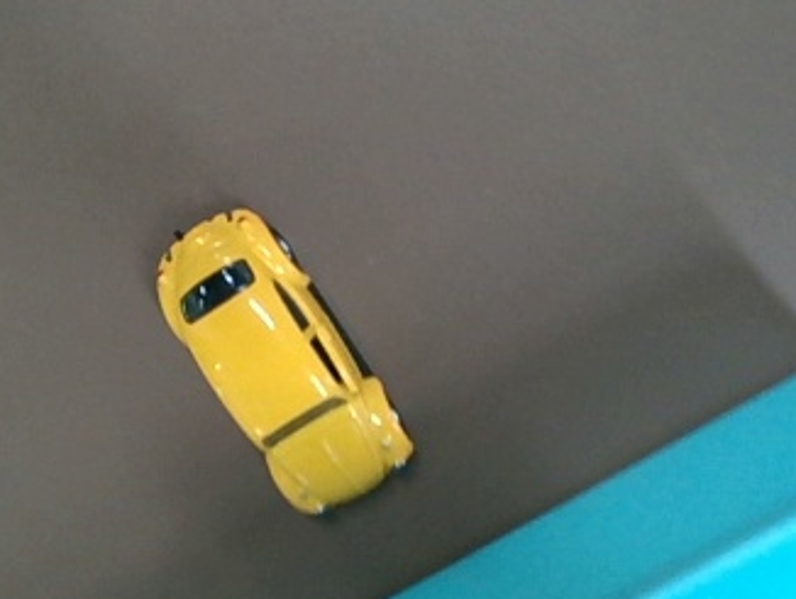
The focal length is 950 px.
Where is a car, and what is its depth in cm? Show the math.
Pixel: (277, 360)
Edge pixels: (191, 230), (367, 491)
Size in the image = sqrt((367 - 191)^2 + (491 - 230)^2) = 315 px
Physical size ≈ 10.5 cm
Distance = focal length * physical size / size in the image = 950 * 10.5 / 315 = 31.7 cm
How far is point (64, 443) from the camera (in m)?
0.336
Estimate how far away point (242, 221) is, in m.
0.312
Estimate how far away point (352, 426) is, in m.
0.310
